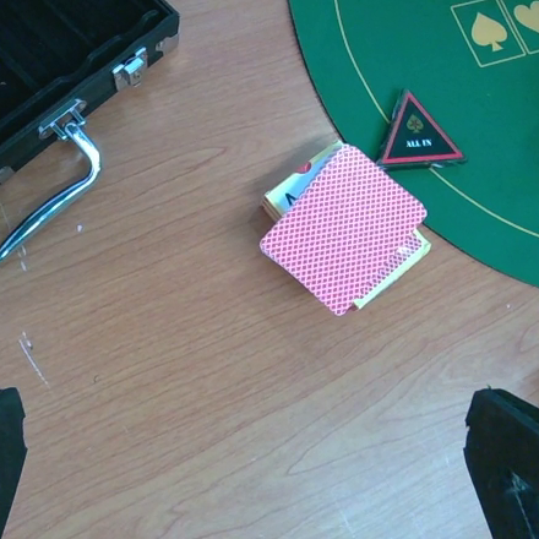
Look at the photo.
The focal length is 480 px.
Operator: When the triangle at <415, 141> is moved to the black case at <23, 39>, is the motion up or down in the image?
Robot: up
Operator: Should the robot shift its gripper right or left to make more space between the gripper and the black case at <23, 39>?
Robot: right
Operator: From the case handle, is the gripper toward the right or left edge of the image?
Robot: right
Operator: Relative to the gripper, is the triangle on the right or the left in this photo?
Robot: right
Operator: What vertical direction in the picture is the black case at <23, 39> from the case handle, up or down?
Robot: up
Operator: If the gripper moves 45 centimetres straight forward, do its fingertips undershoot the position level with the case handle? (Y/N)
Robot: N
